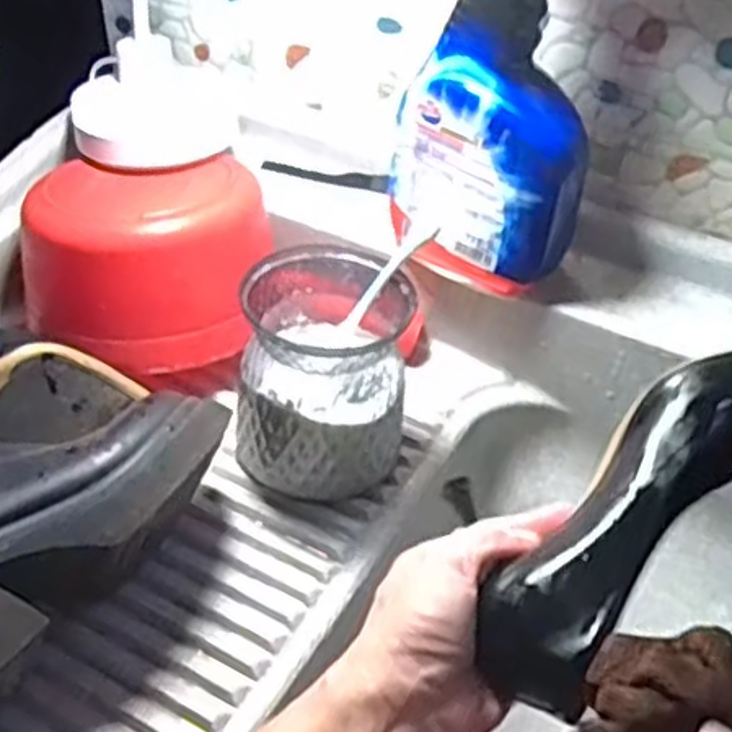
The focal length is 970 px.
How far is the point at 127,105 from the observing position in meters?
0.698

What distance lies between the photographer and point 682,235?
65.7 centimetres

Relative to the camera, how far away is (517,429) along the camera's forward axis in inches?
27.76

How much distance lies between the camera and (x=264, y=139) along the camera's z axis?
0.720 meters

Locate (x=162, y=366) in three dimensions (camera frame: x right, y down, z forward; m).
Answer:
(-0.131, 0.000, 0.620)

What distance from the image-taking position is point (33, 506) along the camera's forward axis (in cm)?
44.5

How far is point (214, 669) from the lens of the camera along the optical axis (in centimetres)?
49.9

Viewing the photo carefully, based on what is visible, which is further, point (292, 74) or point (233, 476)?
point (292, 74)

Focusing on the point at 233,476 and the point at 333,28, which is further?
the point at 333,28

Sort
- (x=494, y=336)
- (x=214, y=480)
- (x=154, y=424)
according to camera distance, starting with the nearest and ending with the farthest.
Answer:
(x=154, y=424), (x=214, y=480), (x=494, y=336)

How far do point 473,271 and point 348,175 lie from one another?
0.485 ft

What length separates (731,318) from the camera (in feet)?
2.062

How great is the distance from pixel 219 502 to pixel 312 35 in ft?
1.142

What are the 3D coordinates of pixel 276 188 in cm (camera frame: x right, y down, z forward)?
(-6.8, -13.5, 73.4)

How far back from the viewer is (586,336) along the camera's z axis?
64.1 centimetres

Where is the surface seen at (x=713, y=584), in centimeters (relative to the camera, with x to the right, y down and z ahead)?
(24.1, 15.2, 68.6)

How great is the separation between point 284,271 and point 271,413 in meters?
0.090

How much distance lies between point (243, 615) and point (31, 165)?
0.375 m

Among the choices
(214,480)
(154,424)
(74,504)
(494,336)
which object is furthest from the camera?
(494,336)

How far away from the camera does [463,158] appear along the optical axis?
0.601 meters

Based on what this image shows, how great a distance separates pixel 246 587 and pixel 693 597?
13.15 inches

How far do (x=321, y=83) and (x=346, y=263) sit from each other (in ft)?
0.675

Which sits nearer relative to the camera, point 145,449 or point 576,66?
point 145,449
